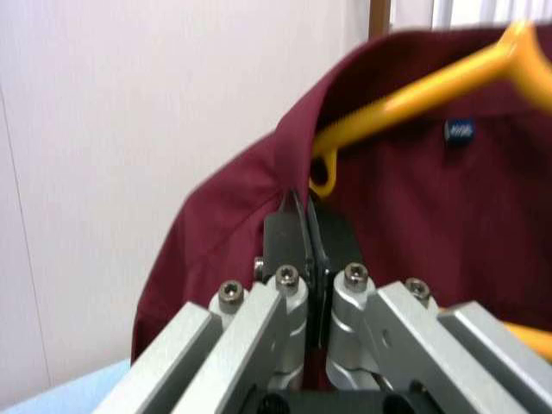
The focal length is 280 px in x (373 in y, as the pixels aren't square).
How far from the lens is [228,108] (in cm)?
59.3

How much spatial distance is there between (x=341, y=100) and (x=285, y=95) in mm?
522

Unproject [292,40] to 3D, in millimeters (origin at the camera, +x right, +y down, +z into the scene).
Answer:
(43, -297, 647)

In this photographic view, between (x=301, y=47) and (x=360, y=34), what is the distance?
21.1cm

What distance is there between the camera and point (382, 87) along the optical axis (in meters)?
0.16

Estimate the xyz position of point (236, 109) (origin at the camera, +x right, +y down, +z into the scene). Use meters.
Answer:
(-0.081, -0.163, 0.604)

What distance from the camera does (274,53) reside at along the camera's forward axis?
62.7cm

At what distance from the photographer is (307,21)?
664 millimetres

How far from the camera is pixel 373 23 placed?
751 millimetres

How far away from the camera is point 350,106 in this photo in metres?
0.17

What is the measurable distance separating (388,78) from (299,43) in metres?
0.55

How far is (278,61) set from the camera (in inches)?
24.94

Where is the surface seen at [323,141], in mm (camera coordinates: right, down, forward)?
(27, -29, 155)

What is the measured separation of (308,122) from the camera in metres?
0.13

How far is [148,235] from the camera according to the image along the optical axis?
55.2 centimetres
